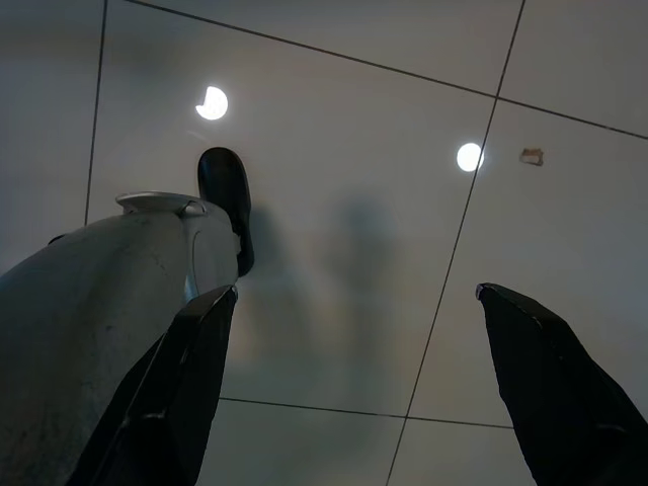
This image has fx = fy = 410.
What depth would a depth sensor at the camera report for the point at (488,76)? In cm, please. 59.8 centimetres
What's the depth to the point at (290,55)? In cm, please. 55.2 centimetres
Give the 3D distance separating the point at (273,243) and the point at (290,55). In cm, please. 26.2 centimetres
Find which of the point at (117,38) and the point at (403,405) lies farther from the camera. The point at (403,405)
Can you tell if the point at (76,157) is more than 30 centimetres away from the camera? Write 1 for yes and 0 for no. 1
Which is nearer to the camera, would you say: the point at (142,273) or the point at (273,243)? The point at (142,273)
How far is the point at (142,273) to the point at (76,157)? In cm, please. 47.8 centimetres
